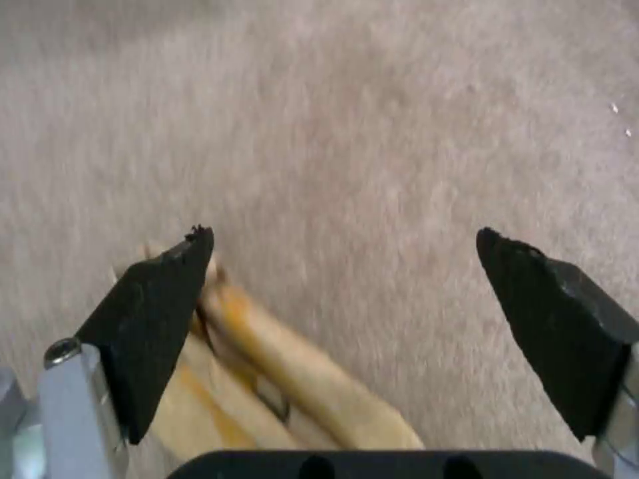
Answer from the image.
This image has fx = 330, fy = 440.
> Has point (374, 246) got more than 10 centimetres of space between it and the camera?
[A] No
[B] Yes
B
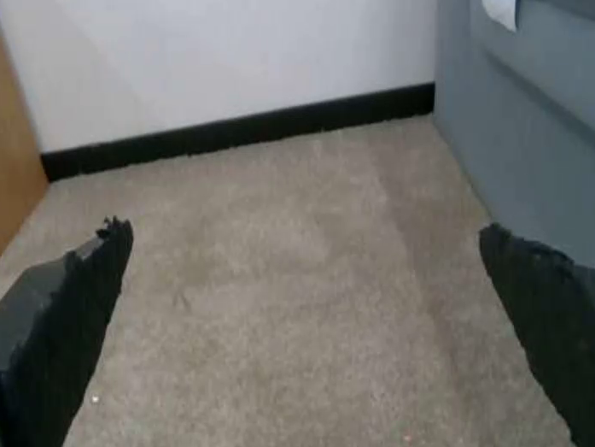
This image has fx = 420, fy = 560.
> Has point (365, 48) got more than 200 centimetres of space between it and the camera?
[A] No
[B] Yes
A
